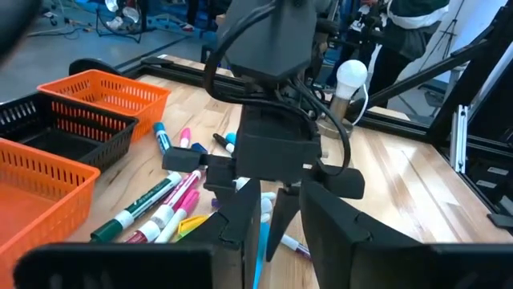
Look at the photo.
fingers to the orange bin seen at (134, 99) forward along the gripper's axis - 14.3 inches
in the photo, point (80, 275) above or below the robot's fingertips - below
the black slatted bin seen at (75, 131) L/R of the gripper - left
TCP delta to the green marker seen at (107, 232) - left: 6.1 inches / down: 4.1 inches / forward: 4.2 inches
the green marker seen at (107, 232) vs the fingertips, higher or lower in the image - lower
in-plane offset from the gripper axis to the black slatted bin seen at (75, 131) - left: 10.9 inches / down: 2.0 inches
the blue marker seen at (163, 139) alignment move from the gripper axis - left: 6.1 inches / down: 2.6 inches
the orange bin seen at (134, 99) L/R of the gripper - left
